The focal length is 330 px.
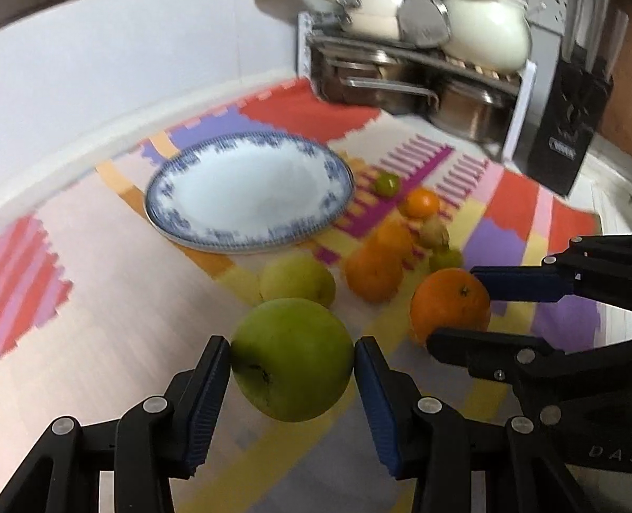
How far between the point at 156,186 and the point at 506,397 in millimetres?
373

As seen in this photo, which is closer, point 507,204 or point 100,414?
point 100,414

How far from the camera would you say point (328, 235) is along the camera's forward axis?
0.289 meters

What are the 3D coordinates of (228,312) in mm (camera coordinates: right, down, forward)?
(-63, 41, 226)

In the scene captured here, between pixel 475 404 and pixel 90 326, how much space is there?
28.4cm

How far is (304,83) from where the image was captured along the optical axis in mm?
535

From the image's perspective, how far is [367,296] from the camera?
22.6cm

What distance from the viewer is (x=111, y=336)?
20.1cm

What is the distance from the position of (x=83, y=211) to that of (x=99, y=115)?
0.459 feet

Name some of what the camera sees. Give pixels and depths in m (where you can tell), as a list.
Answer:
- large green apple (293,357): 0.105 m
- blue-rimmed white plate (251,191): 0.330 m
- knife block (568,130)

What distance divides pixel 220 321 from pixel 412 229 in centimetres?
19.3

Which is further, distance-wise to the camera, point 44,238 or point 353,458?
point 44,238

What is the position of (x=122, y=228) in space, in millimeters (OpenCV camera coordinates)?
(-194, -29, 285)

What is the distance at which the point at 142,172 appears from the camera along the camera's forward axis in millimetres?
363

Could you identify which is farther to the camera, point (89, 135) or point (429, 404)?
point (89, 135)

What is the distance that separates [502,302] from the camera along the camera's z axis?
23.6cm

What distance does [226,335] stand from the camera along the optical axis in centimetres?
21.2

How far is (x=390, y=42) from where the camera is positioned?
1.376 feet
